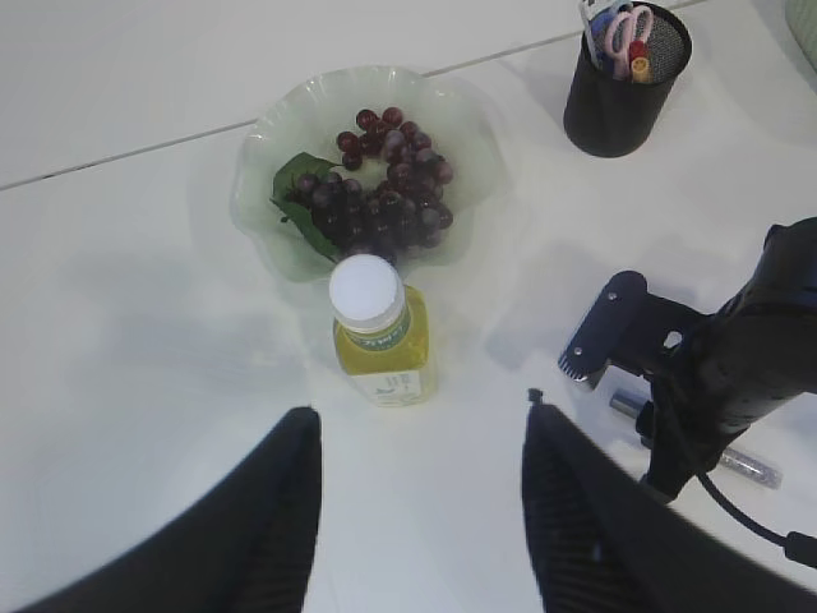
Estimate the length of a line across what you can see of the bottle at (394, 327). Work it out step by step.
Actual span ≈ 5.9 cm
Edge pixels: (335, 336), (428, 323)
Span in pixels = √((428 - 335)² + (336 - 323)²) = 94 px
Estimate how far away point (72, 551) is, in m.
0.495
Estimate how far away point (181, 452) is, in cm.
51.5
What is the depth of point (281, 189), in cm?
53.1
